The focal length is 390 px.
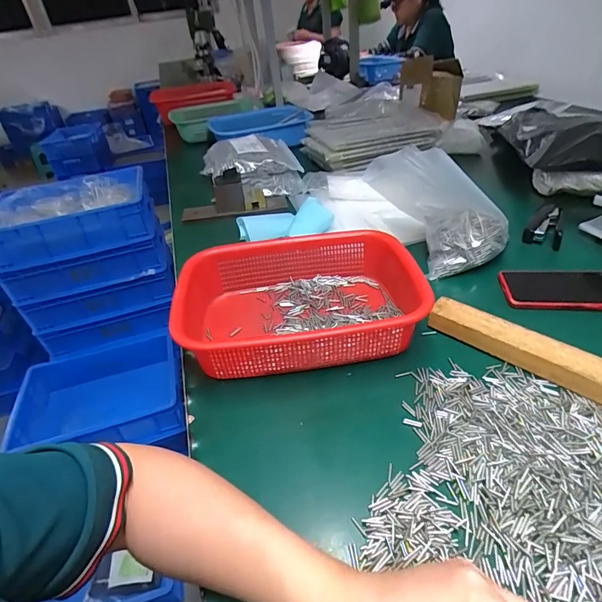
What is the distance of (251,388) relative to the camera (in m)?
0.441

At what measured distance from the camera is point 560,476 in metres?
0.321

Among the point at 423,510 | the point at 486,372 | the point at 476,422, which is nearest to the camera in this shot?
the point at 423,510

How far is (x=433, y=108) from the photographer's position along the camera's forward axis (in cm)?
100.1

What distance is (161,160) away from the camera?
8.160 feet

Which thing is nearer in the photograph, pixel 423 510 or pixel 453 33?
pixel 423 510

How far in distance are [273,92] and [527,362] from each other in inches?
56.60

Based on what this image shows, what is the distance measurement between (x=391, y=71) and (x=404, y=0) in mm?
285

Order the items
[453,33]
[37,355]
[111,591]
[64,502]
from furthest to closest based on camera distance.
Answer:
[453,33], [37,355], [111,591], [64,502]

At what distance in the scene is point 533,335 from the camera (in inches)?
16.96

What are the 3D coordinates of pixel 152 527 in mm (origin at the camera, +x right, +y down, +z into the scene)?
(-107, 164, 284)

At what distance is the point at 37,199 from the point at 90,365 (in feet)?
1.637

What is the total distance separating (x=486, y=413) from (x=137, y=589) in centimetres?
93.5

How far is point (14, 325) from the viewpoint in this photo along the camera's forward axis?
4.566ft

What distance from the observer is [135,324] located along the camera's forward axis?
1170 mm

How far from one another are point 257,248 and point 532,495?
0.413 meters

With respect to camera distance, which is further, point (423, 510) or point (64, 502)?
point (423, 510)

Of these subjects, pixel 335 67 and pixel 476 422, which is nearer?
pixel 476 422

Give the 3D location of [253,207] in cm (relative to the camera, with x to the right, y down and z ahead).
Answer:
(-9.7, -19.0, 79.7)

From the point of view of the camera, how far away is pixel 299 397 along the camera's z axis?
1.396 feet

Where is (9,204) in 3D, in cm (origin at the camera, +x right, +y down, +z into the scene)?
(-81.4, -27.0, 110.0)

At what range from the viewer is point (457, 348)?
0.464m

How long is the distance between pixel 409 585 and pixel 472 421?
0.645ft
